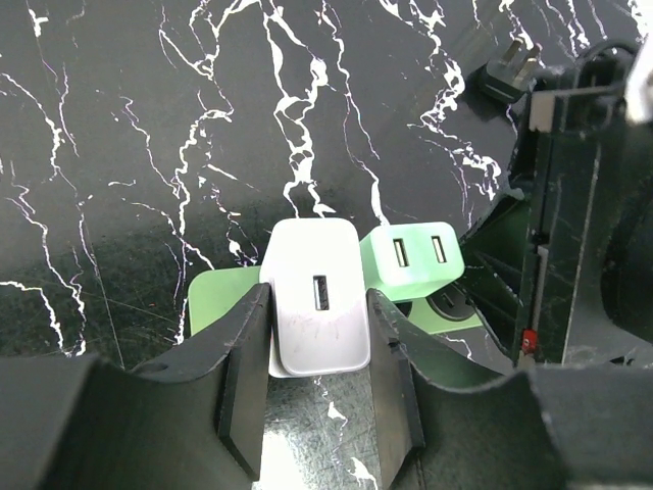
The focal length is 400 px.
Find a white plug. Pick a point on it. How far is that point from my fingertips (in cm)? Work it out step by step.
Where the fingertips would meet: pixel (322, 300), depth: about 14.9 cm
White plug: pixel (315, 311), depth: about 13.2 cm
Ahead = object depth - fingertip depth = 13.2 - 14.9 = -1.7 cm
Right of the fingertips: about -0.2 cm
Down from the fingertips: about 0.2 cm
Total distance = sqrt(ahead^2 + right^2 + down^2) = sqrt((-1.7)^2 + (-0.2)^2 + 0.2^2) = 1.7 cm
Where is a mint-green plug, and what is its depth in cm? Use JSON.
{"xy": [413, 259], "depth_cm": 16.2}
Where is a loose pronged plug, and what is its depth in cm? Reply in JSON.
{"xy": [509, 69], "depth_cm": 28.9}
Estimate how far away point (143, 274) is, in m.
0.203
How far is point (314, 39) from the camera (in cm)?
26.7
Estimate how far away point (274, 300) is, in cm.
13.3
